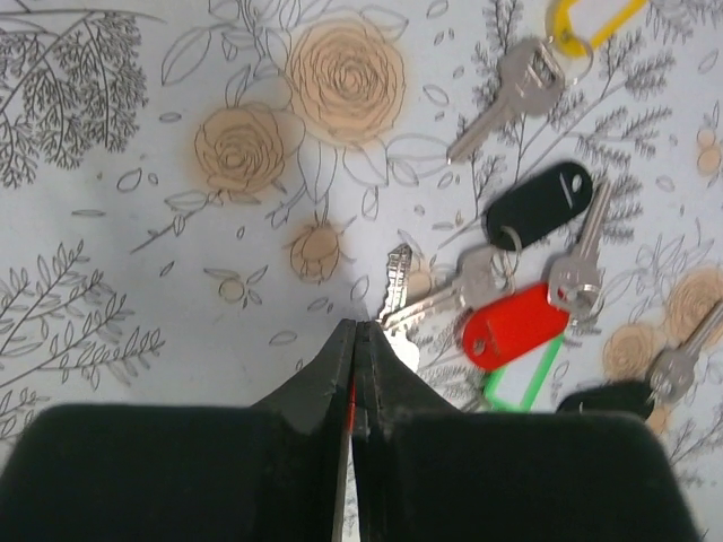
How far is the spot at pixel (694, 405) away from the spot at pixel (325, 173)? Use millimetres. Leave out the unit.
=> 200
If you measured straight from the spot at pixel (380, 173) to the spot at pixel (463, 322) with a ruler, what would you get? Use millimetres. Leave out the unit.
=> 63
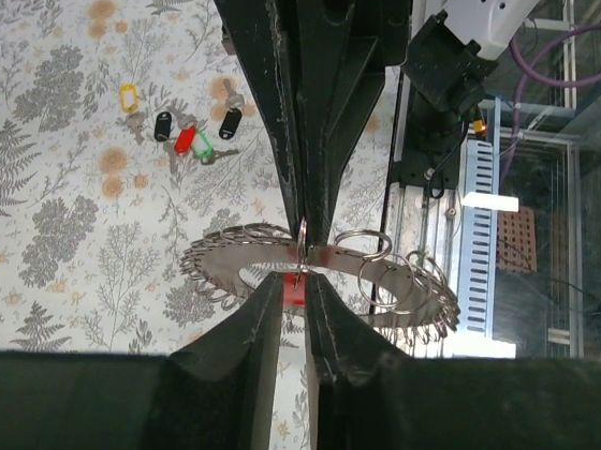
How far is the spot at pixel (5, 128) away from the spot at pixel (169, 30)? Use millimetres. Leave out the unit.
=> 278
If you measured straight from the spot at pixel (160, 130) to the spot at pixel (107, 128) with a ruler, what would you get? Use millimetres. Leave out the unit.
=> 81
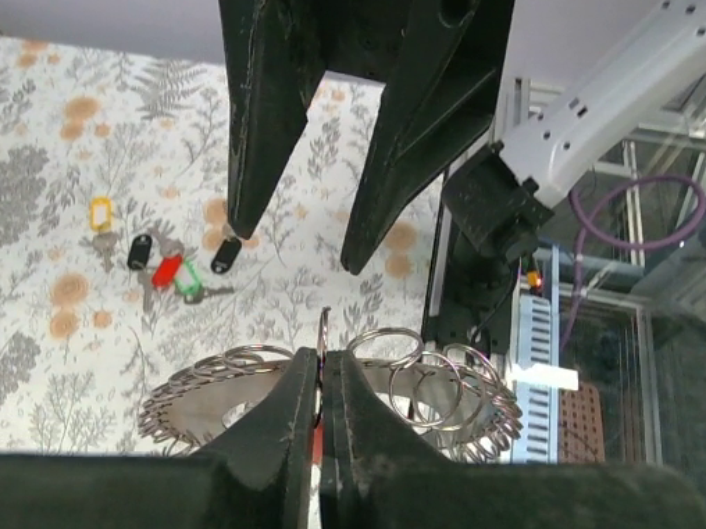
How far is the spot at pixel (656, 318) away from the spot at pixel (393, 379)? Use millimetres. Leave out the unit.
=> 935
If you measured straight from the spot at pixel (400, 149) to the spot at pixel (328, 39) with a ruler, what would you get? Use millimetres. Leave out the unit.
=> 62
